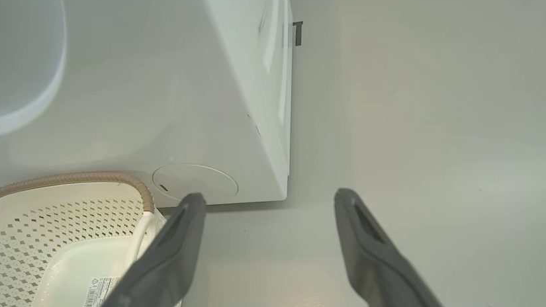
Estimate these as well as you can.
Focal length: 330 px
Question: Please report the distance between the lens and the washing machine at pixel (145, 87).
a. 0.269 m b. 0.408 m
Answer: a

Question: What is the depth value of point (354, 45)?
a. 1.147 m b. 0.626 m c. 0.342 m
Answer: b

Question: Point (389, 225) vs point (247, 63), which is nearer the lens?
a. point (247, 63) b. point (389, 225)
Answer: a

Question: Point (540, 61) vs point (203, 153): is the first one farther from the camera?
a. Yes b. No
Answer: a

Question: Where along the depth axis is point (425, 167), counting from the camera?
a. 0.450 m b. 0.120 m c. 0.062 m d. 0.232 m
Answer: a

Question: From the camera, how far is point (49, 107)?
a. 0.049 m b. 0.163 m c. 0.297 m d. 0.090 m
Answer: c

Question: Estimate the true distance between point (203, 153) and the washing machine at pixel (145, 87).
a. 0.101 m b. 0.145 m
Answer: a

